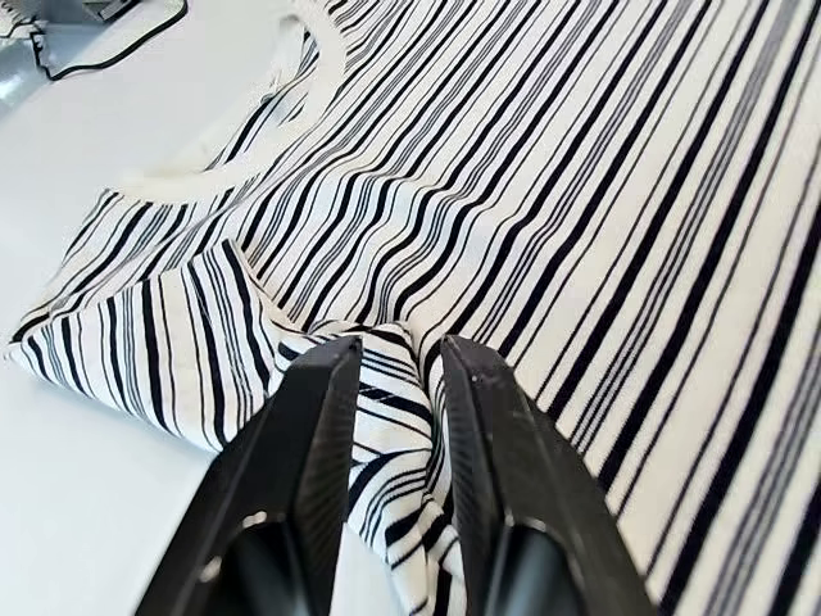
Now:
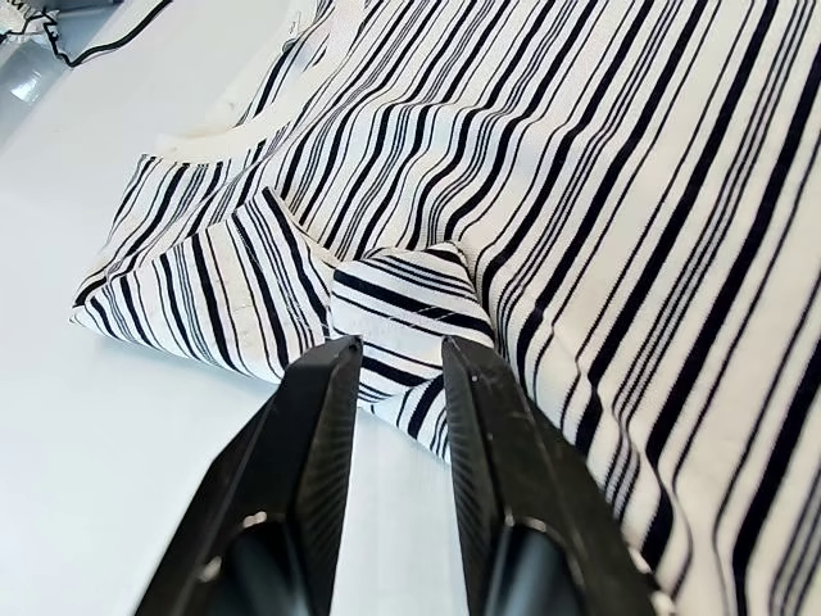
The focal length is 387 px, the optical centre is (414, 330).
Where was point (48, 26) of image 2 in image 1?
[34, 35]
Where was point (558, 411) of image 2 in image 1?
hidden
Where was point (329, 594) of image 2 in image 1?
on the gripper
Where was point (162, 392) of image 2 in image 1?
[90, 449]
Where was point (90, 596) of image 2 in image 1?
out of view
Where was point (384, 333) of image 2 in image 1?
hidden
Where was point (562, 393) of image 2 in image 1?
hidden
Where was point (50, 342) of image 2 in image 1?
out of view
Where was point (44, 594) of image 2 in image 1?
out of view
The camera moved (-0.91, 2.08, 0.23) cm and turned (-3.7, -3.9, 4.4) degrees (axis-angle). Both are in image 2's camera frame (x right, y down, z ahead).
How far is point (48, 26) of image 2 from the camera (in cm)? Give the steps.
Match in image 1: (34, 35)
Lens distortion: too large to triangulate
Depth ~ 49.3 cm
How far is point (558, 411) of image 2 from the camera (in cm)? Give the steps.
Match in image 1: hidden, so can't triangulate
Depth ~ 10.0 cm
